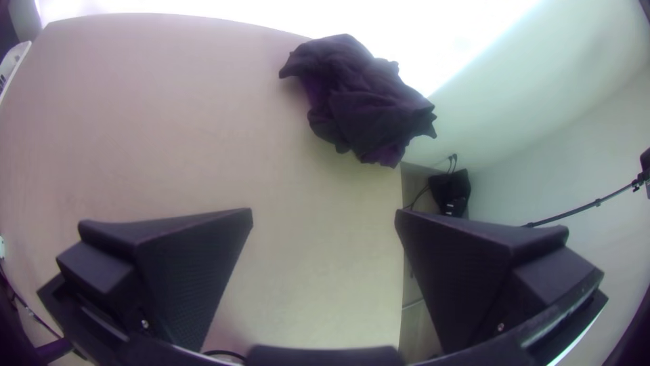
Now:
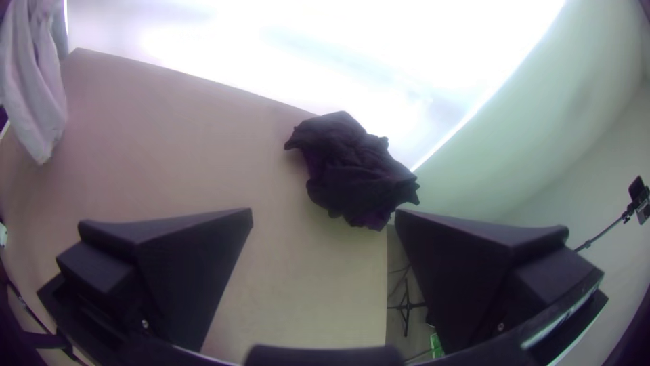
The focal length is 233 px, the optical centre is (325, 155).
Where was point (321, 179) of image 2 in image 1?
[325, 109]
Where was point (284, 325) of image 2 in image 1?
[293, 284]
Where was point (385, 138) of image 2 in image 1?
[395, 63]
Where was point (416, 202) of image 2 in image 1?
[433, 136]
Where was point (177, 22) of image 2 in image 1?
out of view
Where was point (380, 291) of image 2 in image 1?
[395, 236]
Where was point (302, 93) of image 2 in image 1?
[297, 18]
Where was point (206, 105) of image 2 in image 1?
[188, 41]
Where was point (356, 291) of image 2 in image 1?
[370, 237]
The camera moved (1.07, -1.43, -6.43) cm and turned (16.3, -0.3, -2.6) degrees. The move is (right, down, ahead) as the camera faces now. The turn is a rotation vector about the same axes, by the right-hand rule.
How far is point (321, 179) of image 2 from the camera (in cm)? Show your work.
Match in image 1: (325, 109)
Lens distortion: small
Without the rotation = (325, 109) rotated by (-16.3, 0.3, 2.6) degrees = (327, 176)
Parallax in x = 327 − 321 = 6 px, too small to triangulate
Estimated depth ≈ 44.6 cm
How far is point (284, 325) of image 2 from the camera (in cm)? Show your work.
Match in image 1: (293, 284)
Lens distortion: too large to triangulate
Estimated depth ≈ 30.4 cm
